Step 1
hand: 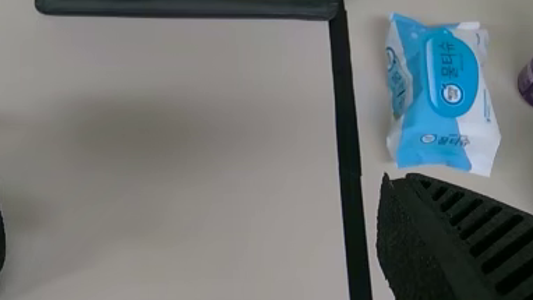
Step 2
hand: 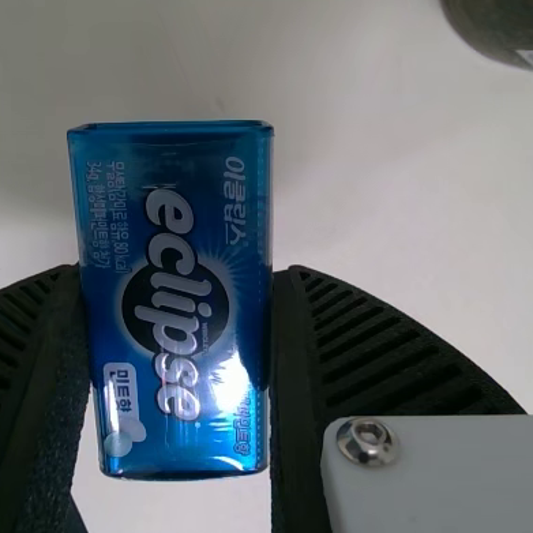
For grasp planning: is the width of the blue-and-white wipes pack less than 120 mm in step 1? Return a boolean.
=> true
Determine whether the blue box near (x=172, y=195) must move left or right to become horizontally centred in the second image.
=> right
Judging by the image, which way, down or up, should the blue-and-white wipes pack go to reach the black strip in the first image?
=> up
